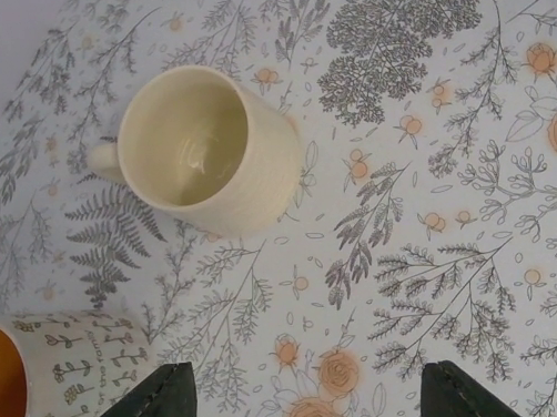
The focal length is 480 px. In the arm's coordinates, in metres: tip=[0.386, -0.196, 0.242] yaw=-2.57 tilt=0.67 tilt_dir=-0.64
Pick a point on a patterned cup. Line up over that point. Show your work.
Patterned cup: at (6, 363)
Going straight down, the gripper lands at: (404, 328)
Offset right in the picture ≈ -0.248 m
Offset up in the picture ≈ -0.019 m
Picture right, in the arm's axes = (cos(yaw), sin(yaw)) = (cos(-2.57), sin(-2.57)) = (-0.841, -0.541)
Picture up, in the arm's axes = (-sin(yaw), cos(yaw)) = (0.541, -0.841)
Move = offset right × picture right + offset up × picture up = -0.248 × (-0.841, -0.541) + (-0.019) × (0.541, -0.841) = (0.198, 0.150) m
Target = tip + move = (0.386, -0.196) + (0.198, 0.150) = (0.584, -0.046) m
Length of the move = √(0.198² + 0.150²) = 0.248 m
Lined up before moving (within 0.02 m)? 0.248 ≥ 0.02, so no
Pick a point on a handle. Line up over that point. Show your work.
Handle: at (103, 154)
Going straight down, the gripper lands at: (404, 328)
Offset right in the picture ≈ -0.178 m
Offset up in the picture ≈ 0.113 m
Picture right, in the arm's axes = (cos(yaw), sin(yaw)) = (cos(-2.57), sin(-2.57)) = (-0.841, -0.541)
Picture up, in the arm's axes = (-sin(yaw), cos(yaw)) = (0.541, -0.841)
Move = offset right × picture right + offset up × picture up = -0.178 × (-0.841, -0.541) + 0.113 × (0.541, -0.841) = (0.211, 0.001) m
Target = tip + move = (0.386, -0.196) + (0.211, 0.001) = (0.597, -0.195) m
Length of the move = √(0.211² + 0.001²) = 0.211 m
Lined up before moving (within 0.02 m)? 0.211 ≥ 0.02, so no
